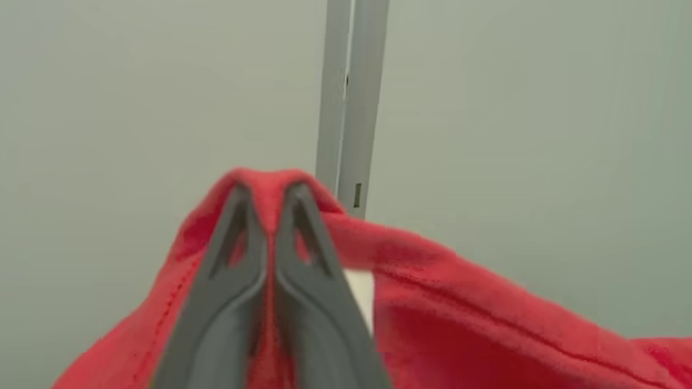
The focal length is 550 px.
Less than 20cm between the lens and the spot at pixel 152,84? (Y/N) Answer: N
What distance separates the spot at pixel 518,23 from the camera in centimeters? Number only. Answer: 70.8
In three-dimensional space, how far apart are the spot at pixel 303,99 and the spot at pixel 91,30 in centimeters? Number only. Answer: 24.2
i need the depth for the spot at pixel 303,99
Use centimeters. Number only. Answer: 61.5
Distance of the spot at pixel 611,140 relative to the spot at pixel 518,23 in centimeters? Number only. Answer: 26.3
